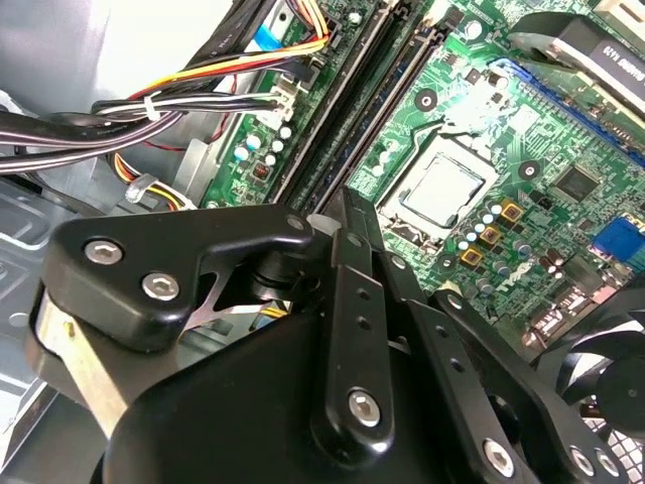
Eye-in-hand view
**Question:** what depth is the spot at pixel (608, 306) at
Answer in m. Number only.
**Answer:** 0.212

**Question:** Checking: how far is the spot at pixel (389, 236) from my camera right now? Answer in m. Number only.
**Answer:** 0.255

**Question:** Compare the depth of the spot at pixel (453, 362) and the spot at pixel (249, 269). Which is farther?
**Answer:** spot at pixel (249, 269)

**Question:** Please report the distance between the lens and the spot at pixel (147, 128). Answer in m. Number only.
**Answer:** 0.174

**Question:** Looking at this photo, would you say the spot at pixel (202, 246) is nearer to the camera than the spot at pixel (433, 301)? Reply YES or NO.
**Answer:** YES

